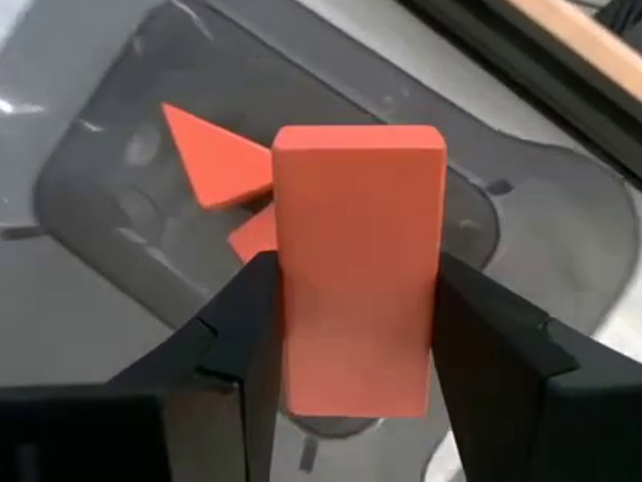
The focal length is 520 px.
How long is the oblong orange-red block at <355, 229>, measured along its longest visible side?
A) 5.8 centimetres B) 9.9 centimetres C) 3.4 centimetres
A
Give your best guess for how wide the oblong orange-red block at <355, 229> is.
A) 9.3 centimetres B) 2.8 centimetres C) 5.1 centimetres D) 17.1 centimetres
B
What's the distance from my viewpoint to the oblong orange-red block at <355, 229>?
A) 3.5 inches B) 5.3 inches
A
